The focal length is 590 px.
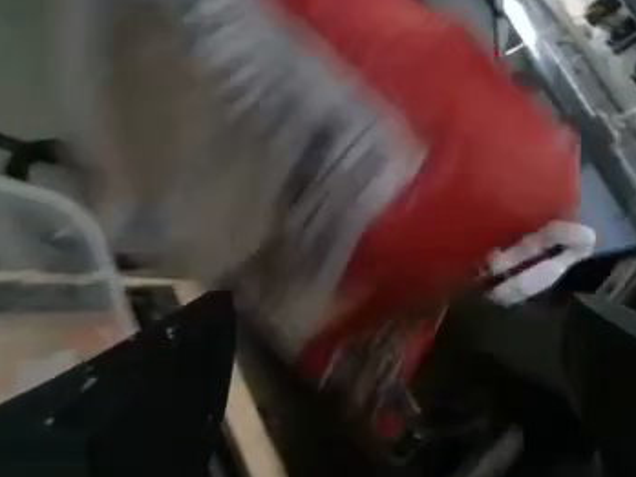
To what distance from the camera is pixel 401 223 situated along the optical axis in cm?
14.8

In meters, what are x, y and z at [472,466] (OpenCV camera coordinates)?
(0.040, 0.058, 0.151)

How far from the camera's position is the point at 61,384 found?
0.07 meters

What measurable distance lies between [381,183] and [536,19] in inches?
176.37

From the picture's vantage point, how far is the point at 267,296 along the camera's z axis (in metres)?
0.16

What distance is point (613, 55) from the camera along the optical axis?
358.5 centimetres

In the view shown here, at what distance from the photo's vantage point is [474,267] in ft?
0.51

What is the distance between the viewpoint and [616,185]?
3.95m

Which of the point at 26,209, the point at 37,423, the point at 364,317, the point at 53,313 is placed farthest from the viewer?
the point at 53,313

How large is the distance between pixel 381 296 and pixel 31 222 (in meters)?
0.30

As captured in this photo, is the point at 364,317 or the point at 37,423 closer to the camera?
the point at 37,423

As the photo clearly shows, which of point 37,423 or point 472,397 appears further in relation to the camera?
point 472,397

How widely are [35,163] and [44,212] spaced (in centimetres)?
189.6

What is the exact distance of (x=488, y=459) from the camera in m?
0.15

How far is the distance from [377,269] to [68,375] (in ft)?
0.29

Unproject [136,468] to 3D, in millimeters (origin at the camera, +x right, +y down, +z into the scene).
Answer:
(-21, 26, 70)

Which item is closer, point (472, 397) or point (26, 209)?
point (472, 397)

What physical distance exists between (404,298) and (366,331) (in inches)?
0.51

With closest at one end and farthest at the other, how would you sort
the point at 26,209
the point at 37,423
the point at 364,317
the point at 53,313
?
the point at 37,423 → the point at 364,317 → the point at 26,209 → the point at 53,313

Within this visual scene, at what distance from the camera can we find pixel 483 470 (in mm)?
150

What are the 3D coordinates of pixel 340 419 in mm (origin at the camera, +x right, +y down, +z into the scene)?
(6, 47, 154)

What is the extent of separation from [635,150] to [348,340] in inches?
168.39

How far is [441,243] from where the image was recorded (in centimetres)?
15.0
